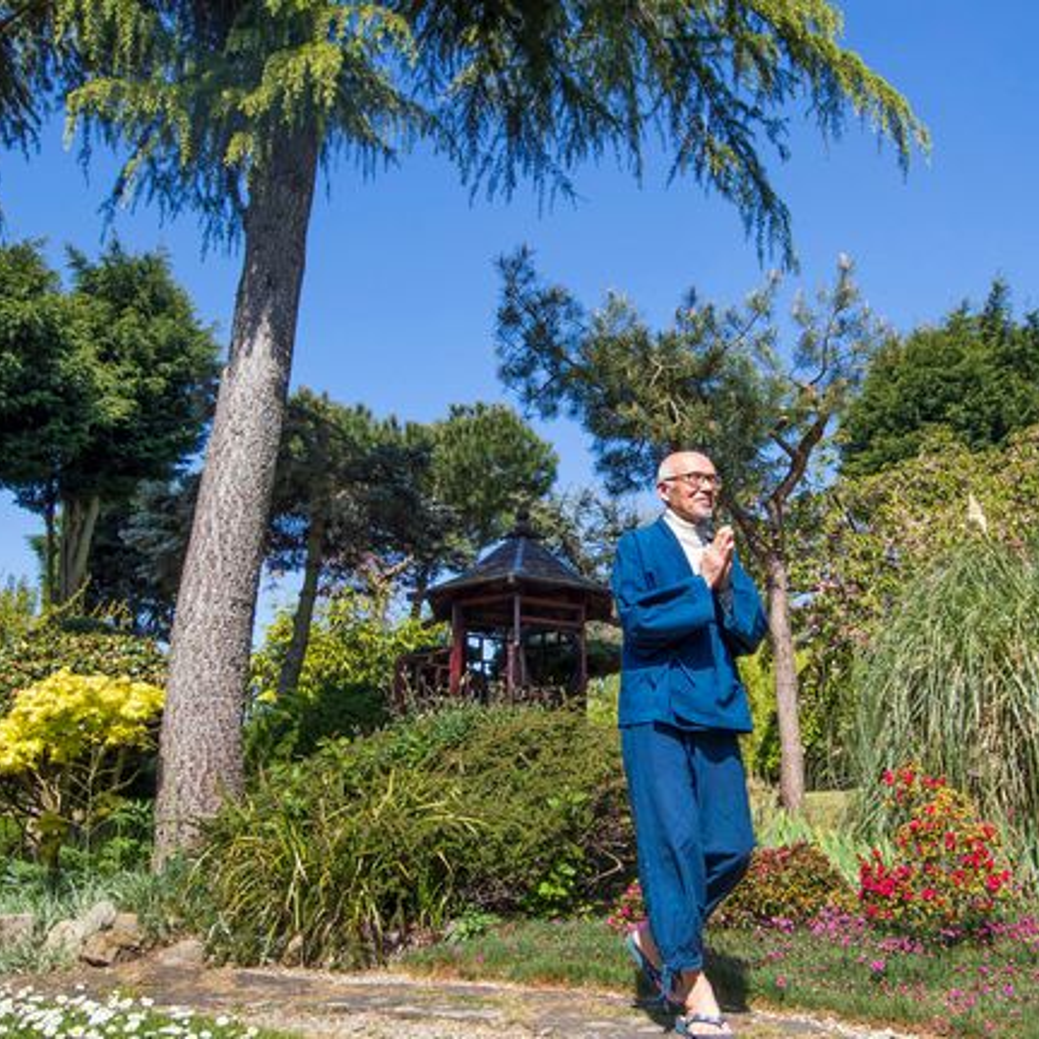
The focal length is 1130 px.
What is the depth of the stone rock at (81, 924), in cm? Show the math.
Edge pixels: (50, 951), (112, 901)
True size ≈ 38.0 cm
Size in pixels = √((112 - 50)² + (951 - 901)²) = 80 px
Distance from the camera = focal length · true size / size in pixels = 1130 · 38.0 / 80 = 536.8 cm
